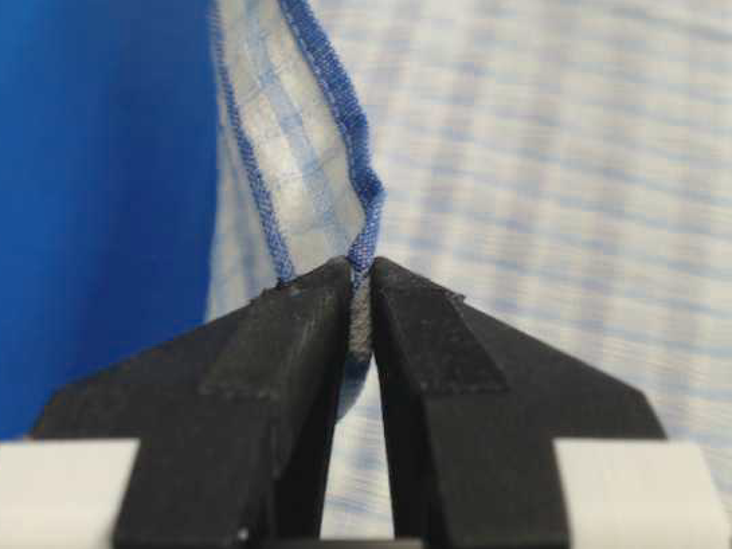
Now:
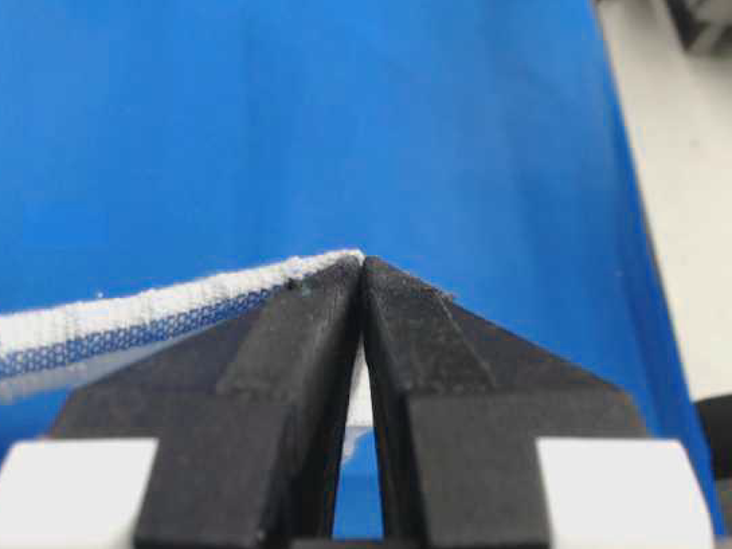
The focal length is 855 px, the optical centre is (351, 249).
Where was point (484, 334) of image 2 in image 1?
on the gripper
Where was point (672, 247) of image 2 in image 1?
out of view
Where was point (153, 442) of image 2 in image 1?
on the gripper
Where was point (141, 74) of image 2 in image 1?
out of view
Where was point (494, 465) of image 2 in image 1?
on the gripper
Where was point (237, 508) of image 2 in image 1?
on the gripper
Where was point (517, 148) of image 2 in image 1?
out of view
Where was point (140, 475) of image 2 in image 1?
on the gripper
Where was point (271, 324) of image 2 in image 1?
on the gripper
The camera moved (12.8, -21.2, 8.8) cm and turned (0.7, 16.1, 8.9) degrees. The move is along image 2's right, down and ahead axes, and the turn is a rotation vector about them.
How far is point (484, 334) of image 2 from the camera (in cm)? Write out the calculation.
Same point in image 1: it moves with the camera, so can't triangulate
Depth by eye ≈ 11.3 cm
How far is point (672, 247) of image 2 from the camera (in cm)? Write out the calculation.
Same point in image 1: out of view, so can't triangulate
Depth by eye ≈ 140.1 cm
